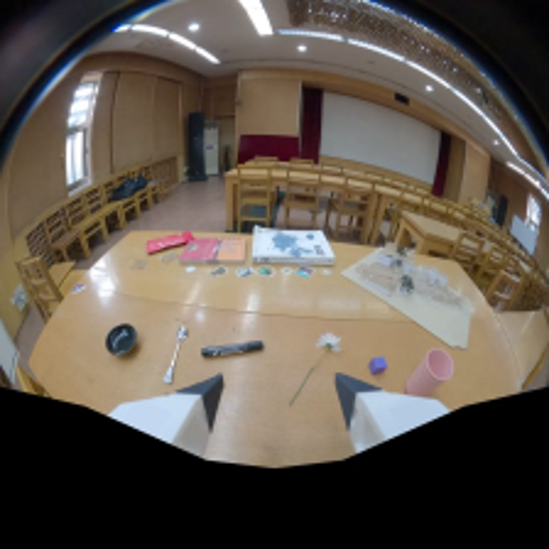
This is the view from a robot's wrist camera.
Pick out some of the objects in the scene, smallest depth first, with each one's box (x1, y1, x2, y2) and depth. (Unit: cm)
- pink cup: [407, 348, 453, 397], 35.1 cm
- purple cube: [370, 355, 387, 375], 40.1 cm
- black bowl: [105, 324, 137, 355], 41.3 cm
- black marker: [201, 341, 265, 358], 42.3 cm
- silver spoon: [164, 326, 189, 385], 46.3 cm
- white flower: [316, 333, 341, 353], 47.7 cm
- beige paper sheet: [341, 250, 473, 348], 51.4 cm
- pink booklet: [179, 238, 221, 262], 75.9 cm
- pink booklet: [147, 230, 194, 255], 80.1 cm
- wooden chair: [238, 167, 274, 233], 240.9 cm

